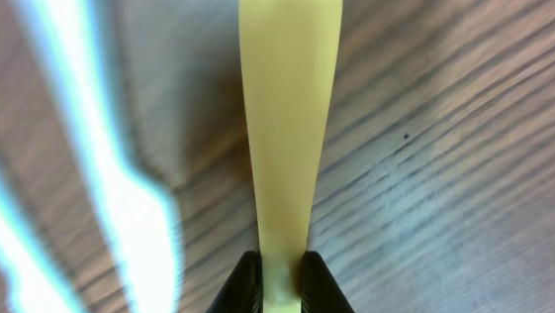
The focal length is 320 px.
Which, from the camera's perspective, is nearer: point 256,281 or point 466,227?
point 256,281

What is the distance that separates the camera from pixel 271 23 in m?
0.094

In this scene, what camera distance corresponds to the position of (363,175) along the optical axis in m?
0.114

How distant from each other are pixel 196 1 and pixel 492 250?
14.0 centimetres

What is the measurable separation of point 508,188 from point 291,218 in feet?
0.262

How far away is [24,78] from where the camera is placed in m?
0.103

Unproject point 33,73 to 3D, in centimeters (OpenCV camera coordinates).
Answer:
(-7.9, -2.7, 10.2)

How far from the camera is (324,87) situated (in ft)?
0.331

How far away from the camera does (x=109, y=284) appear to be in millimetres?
133

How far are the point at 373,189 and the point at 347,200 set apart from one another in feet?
0.033

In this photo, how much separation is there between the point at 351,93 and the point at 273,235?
57 millimetres

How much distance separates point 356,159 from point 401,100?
0.97 inches

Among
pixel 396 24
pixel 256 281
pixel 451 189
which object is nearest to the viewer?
pixel 256 281

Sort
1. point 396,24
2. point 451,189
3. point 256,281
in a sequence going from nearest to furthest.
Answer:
1. point 256,281
2. point 396,24
3. point 451,189

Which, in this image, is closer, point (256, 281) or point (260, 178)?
point (256, 281)

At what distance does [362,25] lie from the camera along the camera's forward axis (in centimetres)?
9.6

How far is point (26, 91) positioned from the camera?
0.104m

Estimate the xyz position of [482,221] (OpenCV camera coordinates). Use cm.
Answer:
(7.8, 2.5, 12.1)

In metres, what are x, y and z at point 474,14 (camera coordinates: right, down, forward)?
(0.059, -0.043, 0.095)

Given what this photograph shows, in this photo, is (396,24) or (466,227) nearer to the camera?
(396,24)

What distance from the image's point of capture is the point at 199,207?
120mm

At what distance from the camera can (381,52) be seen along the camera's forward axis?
0.099 metres

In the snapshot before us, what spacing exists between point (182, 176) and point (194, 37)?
0.048 meters
